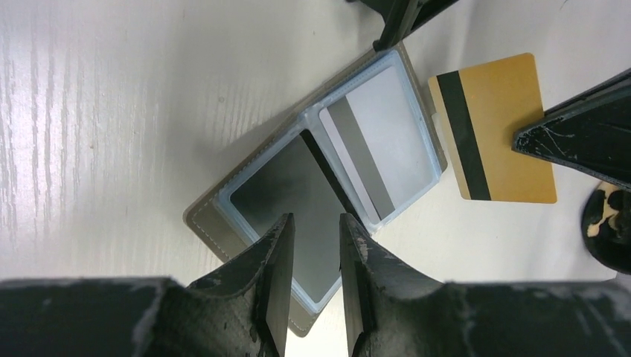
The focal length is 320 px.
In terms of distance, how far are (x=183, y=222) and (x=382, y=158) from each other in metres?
0.12

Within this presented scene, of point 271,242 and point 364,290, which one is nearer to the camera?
point 364,290

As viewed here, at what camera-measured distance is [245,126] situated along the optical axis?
0.16m

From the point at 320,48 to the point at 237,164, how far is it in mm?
76

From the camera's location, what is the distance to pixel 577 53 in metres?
0.29

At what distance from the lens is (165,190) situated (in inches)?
5.95

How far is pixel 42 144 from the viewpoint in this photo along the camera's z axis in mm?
125

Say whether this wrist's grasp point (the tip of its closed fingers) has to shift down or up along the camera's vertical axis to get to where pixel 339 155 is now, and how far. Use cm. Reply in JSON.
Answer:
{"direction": "up", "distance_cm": 3.2}

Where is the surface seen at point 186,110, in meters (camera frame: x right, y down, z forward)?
(-0.062, -0.032, 0.147)

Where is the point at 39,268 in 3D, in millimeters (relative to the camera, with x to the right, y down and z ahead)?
(-119, 38, 135)

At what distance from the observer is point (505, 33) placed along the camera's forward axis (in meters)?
0.24

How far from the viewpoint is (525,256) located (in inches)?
13.60

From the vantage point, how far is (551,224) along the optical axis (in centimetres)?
35.6

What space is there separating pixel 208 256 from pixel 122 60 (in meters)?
0.10

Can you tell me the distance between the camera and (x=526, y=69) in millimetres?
150

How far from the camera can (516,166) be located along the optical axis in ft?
0.57

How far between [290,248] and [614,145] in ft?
0.48

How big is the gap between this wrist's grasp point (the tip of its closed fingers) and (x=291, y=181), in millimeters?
24

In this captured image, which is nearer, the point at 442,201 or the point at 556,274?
the point at 442,201

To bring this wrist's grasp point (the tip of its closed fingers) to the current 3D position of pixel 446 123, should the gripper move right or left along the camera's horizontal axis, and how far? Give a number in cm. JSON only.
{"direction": "right", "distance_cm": 7.7}

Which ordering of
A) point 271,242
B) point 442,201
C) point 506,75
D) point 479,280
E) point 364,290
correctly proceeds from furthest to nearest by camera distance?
point 479,280
point 442,201
point 506,75
point 271,242
point 364,290

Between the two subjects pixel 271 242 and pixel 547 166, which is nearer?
pixel 271 242

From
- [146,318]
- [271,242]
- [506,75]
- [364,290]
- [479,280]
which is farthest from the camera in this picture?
[479,280]

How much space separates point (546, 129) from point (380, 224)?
105 millimetres

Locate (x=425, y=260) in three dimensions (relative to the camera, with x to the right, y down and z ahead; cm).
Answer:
(8.5, 6.6, 26.1)

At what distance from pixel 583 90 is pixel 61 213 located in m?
0.42

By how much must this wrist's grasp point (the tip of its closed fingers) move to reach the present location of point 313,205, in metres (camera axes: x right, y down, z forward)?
(-0.002, -0.005, 0.022)
